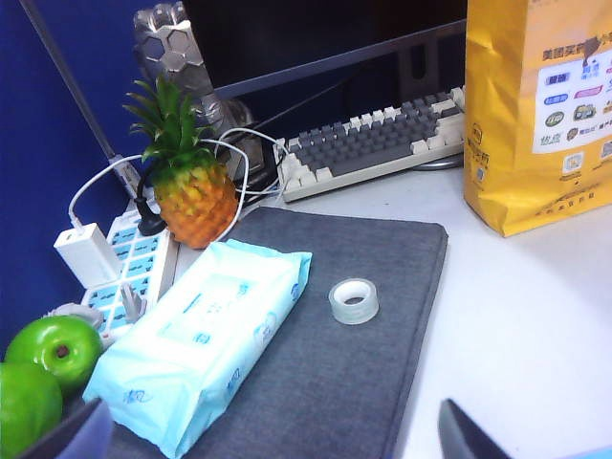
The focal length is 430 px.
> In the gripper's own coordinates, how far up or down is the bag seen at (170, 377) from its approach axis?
7.6 inches down
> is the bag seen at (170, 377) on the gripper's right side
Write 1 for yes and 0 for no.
0
